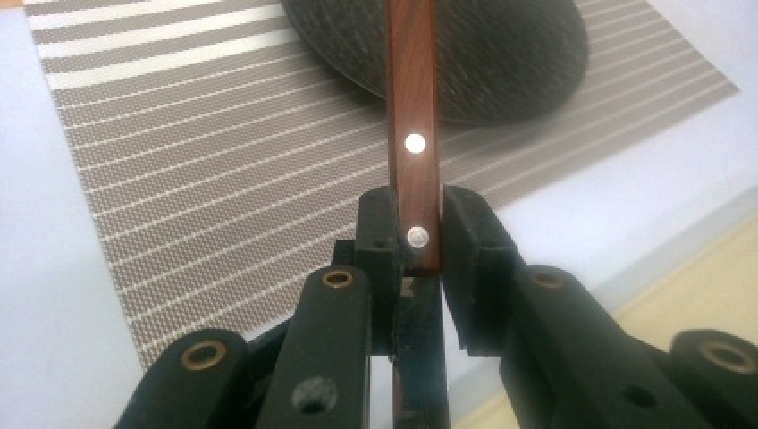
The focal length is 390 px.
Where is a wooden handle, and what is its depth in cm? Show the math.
Location: (412, 90)
Opposite edges: (388, 138), (435, 136)
Span in pixels = sqrt((435 - 388)^2 + (138 - 136)^2) = 47 px
Real span ≈ 1.2 cm
Depth = focal length * real span / span in pixels = 390 * 1.2 / 47 = 10.0 cm
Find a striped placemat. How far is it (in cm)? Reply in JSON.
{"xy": [227, 142], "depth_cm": 19.9}
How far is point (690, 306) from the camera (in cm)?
20.9
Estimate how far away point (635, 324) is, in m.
0.197
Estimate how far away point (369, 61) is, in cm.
22.3
